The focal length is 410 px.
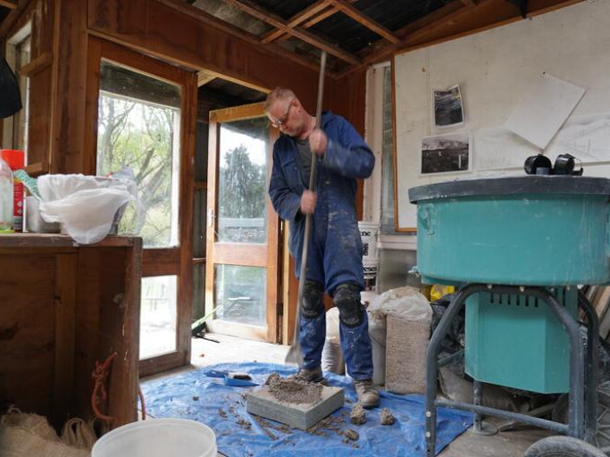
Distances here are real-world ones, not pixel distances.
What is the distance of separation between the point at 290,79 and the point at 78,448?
258 centimetres

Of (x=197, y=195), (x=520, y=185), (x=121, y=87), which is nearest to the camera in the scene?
(x=520, y=185)

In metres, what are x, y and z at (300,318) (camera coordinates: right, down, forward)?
(-0.02, 0.46, 2.13)

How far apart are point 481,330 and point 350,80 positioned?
2571mm

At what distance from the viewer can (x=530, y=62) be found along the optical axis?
2408 mm

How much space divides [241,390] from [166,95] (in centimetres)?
174

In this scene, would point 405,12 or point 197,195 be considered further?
point 197,195

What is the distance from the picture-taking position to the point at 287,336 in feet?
10.3

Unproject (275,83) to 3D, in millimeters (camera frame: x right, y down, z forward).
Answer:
(-207, -1028, 2925)

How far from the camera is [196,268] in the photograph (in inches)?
149

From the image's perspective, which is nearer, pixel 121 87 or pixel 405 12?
pixel 121 87

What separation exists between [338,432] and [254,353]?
1354mm

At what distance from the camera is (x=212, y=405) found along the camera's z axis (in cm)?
189

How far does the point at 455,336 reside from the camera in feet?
6.21

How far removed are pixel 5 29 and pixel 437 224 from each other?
2760 millimetres

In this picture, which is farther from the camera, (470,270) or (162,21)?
(162,21)

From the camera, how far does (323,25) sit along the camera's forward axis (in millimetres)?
2847

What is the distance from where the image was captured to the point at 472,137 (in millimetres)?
2608

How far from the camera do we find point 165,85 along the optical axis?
2483mm

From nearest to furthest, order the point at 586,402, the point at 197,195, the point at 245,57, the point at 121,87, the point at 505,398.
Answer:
1. the point at 586,402
2. the point at 505,398
3. the point at 121,87
4. the point at 245,57
5. the point at 197,195

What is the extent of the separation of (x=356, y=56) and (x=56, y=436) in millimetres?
2990

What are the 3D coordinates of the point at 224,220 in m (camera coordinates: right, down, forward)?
(-0.68, -0.07, 3.49)

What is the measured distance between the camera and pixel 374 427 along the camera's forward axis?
167 centimetres
